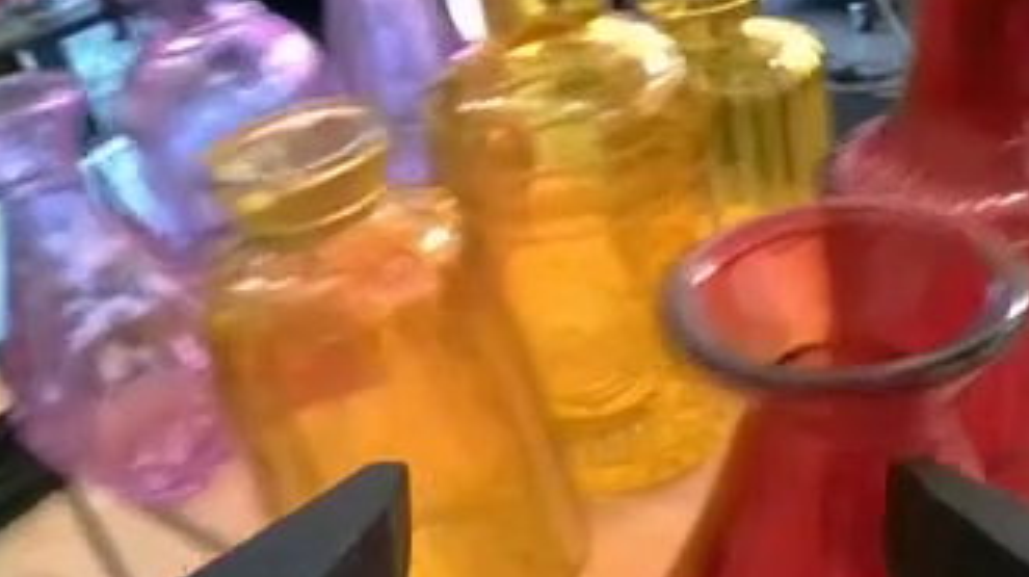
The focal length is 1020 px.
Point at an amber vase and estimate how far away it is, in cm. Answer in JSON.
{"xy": [756, 57], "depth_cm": 26.0}
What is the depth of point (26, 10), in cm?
207.7
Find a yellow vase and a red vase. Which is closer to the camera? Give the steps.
Yellow vase: at (372, 369), depth ≈ 17.4 cm
Red vase: at (1005, 145), depth ≈ 15.1 cm
Compare the depths: 15.1 < 17.4
Closer: red vase
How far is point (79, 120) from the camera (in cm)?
25.0
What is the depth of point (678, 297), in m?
0.125
